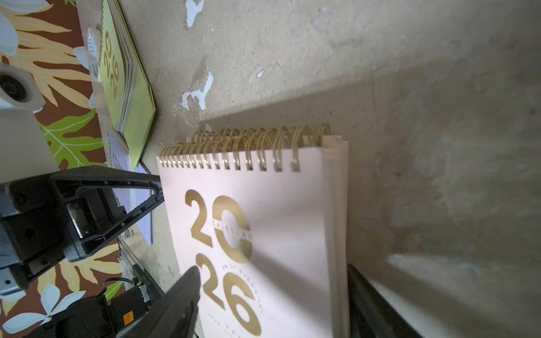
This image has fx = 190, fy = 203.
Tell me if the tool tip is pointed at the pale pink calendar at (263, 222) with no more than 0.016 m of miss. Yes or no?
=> No.
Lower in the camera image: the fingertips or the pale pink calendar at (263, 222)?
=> The fingertips.
